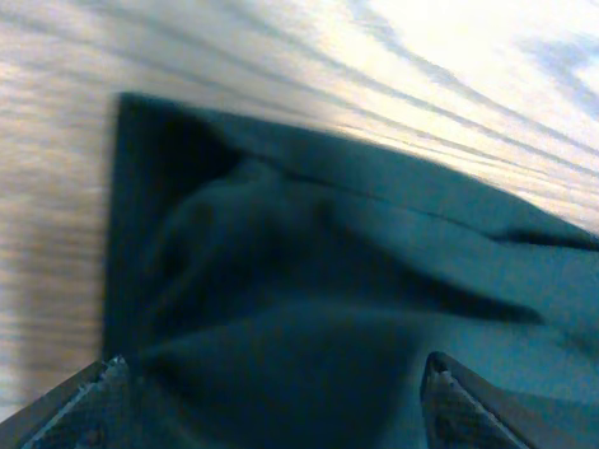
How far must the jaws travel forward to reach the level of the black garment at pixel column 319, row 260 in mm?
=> 55 millimetres.
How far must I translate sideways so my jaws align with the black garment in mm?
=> 19 millimetres right.
